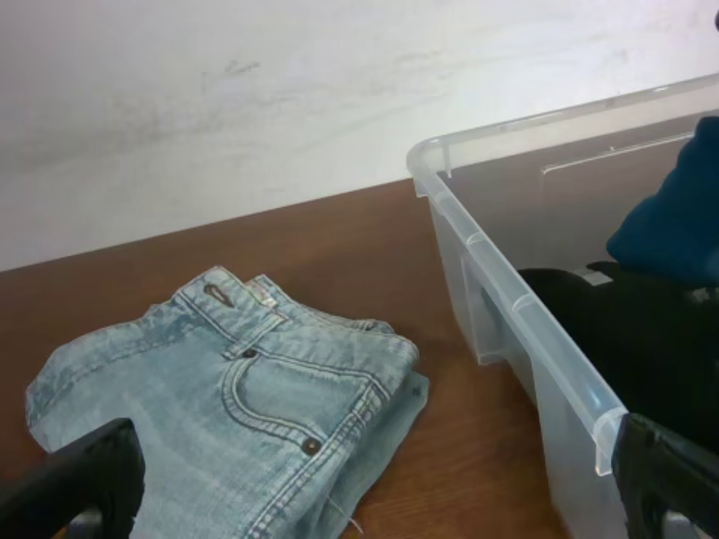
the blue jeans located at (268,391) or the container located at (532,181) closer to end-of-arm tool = blue jeans
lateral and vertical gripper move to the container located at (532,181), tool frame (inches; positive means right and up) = [4.3, -1.1]
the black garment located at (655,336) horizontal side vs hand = right
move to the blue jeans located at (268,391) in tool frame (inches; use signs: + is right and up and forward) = [-2.8, -5.0, 6.5]
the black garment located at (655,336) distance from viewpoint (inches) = 9.6
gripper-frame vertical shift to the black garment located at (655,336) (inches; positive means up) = -2.6
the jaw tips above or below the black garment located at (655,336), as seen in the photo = below
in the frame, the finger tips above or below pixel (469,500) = above
